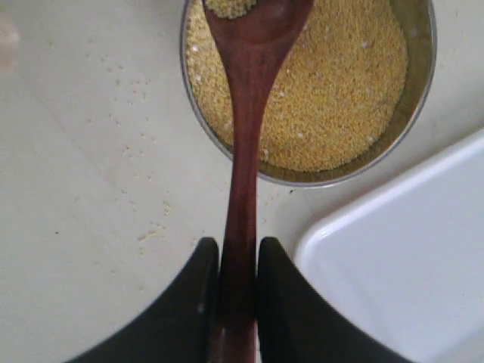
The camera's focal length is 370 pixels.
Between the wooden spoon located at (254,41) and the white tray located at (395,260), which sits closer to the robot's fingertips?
wooden spoon
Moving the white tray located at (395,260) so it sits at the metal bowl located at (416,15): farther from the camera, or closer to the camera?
closer
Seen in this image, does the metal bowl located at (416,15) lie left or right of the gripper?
right
